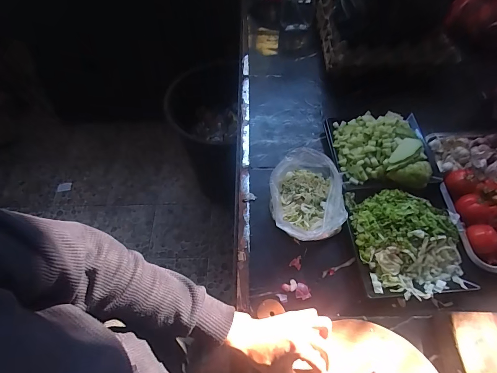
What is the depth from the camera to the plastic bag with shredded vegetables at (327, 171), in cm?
55.2
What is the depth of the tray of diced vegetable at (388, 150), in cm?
61.0
